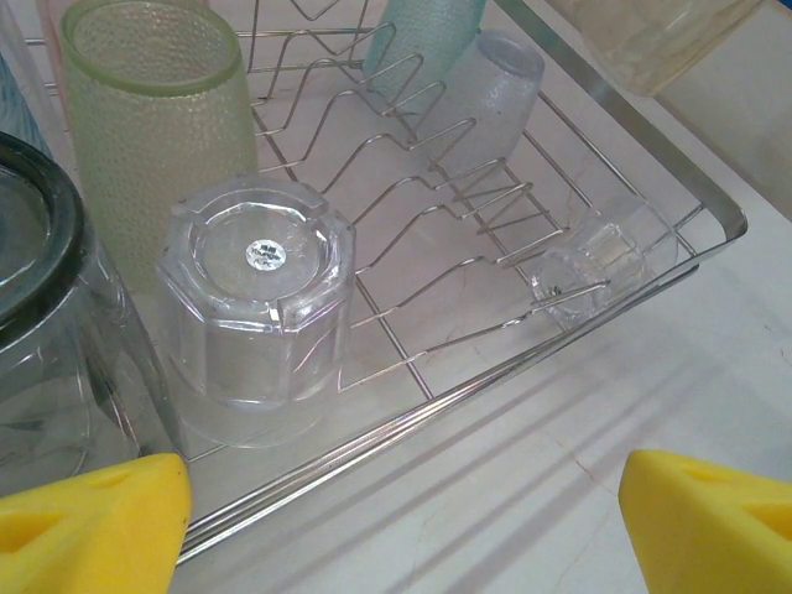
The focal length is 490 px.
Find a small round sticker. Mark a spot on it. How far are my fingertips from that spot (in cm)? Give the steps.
Where the fingertips would meet: at (404, 477), depth ≈ 9.4 cm
Small round sticker: at (265, 254), depth ≈ 16.1 cm
Ahead = object depth - fingertip depth = 16.1 - 9.4 = 6.7 cm
Right of the fingertips ≈ -4.5 cm
Down from the fingertips ≈ -4.9 cm
Straight-line distance = √(ahead² + right² + down²) = √(6.7² + (-4.5)² + (-4.9)²) = 9.4 cm
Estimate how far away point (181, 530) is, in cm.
9.2
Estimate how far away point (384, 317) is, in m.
0.298
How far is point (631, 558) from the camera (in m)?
0.258
